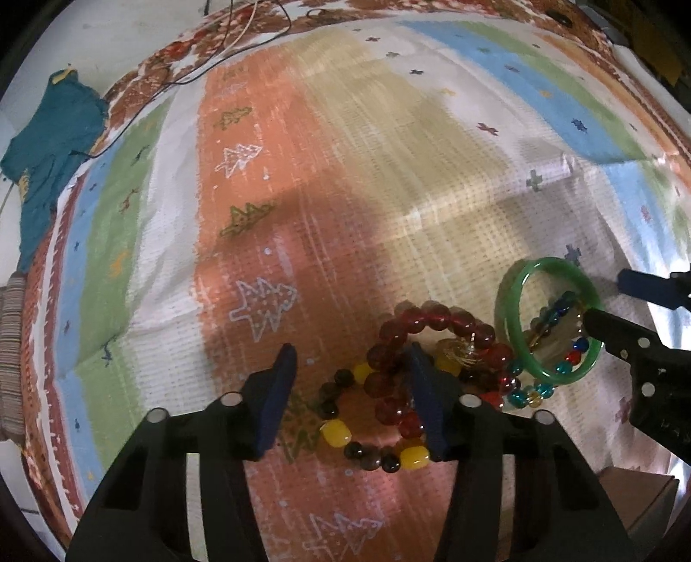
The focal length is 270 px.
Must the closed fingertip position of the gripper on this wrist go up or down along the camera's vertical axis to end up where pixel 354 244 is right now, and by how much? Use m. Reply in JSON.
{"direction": "up", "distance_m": 0.058}

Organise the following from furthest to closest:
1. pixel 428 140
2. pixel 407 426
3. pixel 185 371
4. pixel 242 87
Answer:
pixel 242 87 > pixel 428 140 > pixel 185 371 > pixel 407 426

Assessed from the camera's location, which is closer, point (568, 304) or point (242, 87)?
point (568, 304)

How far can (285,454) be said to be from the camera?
0.111 metres

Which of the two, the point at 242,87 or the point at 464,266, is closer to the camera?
the point at 464,266

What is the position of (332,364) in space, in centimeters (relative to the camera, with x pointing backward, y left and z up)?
(-12.9, 0.9, -3.9)

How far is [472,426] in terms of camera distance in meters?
0.061

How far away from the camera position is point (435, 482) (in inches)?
3.95

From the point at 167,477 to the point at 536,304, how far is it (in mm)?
171

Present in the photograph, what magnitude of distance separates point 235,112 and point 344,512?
0.329 m

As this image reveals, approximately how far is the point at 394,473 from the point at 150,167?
13.42 inches

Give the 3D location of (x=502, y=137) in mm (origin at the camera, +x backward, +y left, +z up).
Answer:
(-154, -115, 112)

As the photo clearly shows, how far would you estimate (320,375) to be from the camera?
127 millimetres

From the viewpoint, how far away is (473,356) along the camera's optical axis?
117 millimetres

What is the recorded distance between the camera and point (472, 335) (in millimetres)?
120

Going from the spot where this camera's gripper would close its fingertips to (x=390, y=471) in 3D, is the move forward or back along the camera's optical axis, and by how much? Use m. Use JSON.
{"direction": "back", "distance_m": 0.030}

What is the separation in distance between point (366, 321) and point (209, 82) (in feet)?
1.275

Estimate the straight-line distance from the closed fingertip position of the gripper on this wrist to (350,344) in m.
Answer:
0.005

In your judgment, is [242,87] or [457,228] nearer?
[457,228]

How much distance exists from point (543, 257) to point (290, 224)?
15.4 centimetres

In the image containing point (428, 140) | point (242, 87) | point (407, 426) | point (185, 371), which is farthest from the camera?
point (242, 87)

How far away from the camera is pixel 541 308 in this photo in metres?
0.119

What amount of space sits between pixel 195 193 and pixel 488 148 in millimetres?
226

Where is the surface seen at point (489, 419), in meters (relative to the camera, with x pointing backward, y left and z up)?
(-0.062, -0.040, -0.039)

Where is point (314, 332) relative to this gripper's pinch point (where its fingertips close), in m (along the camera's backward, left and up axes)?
(-0.004, 0.018, 0.010)

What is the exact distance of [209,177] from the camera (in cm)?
18.3

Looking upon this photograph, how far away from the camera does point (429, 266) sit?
13.7cm
